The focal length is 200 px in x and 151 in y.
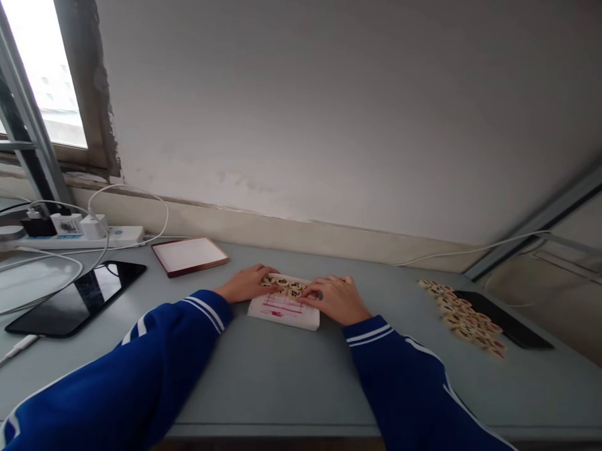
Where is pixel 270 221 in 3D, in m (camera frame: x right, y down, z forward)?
(-0.080, -0.015, 0.495)

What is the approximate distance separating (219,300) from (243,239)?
10.04 inches

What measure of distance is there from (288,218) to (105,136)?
43.4 centimetres

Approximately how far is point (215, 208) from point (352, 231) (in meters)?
0.364

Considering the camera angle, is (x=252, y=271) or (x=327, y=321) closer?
(x=327, y=321)

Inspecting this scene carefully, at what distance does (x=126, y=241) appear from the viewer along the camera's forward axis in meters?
0.373

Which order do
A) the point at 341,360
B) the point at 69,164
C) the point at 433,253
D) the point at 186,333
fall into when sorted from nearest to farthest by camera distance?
the point at 186,333
the point at 341,360
the point at 69,164
the point at 433,253

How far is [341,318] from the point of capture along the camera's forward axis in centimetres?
31.1

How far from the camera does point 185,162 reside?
0.389 meters

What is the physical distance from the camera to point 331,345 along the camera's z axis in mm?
319

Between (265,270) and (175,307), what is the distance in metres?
0.176

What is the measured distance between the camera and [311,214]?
0.504m

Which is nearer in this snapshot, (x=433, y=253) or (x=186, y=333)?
(x=186, y=333)

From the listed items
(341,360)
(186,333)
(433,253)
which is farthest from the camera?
(433,253)

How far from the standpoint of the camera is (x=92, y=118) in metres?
0.319

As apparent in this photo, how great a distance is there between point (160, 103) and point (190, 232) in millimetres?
354

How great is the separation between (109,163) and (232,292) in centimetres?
43.3

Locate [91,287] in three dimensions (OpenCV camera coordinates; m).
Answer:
(-0.635, 0.249, 0.514)

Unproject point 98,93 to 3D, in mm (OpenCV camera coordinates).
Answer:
(-347, -300, 296)

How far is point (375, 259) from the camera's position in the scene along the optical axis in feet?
2.025

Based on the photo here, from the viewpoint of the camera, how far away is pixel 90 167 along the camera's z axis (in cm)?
36.6

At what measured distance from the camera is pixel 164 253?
0.386 metres
